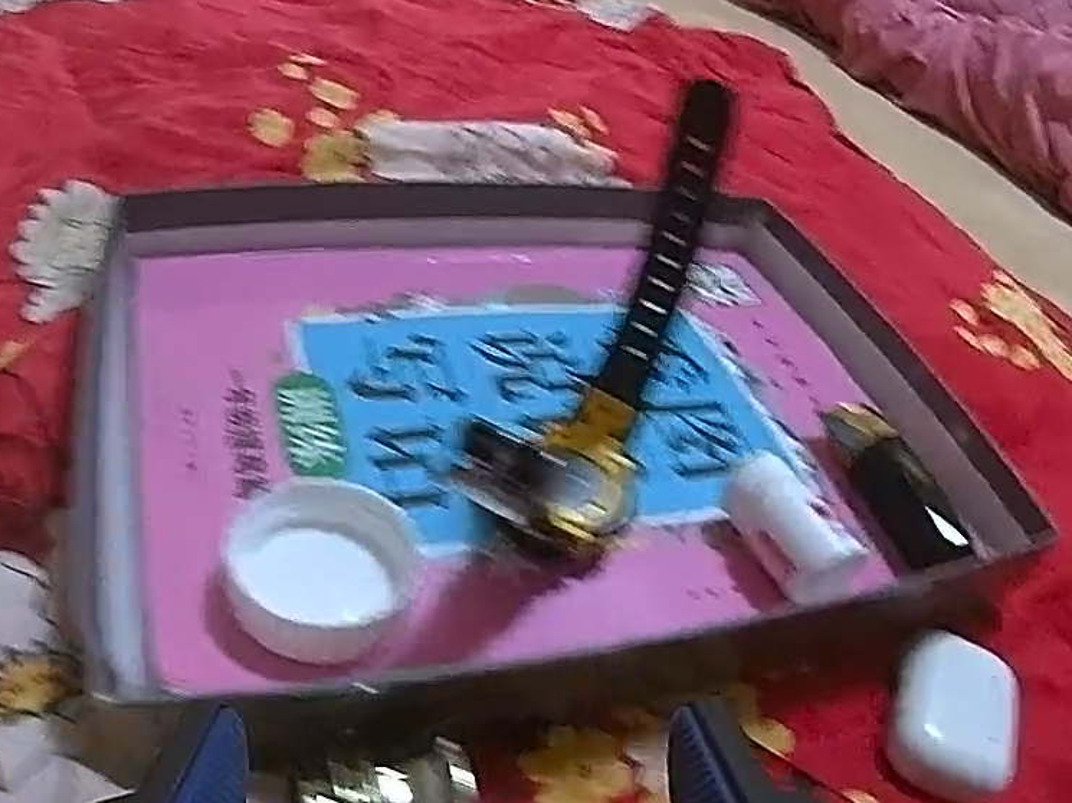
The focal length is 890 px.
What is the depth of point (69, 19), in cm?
50.9
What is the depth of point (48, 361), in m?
0.271
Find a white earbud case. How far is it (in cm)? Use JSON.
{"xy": [953, 715], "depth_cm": 22.9}
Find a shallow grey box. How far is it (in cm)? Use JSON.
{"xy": [907, 382], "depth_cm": 32.5}
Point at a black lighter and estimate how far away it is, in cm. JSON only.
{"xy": [900, 482], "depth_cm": 27.8}
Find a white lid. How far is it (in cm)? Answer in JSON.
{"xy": [324, 572], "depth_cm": 22.8}
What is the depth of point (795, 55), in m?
0.791
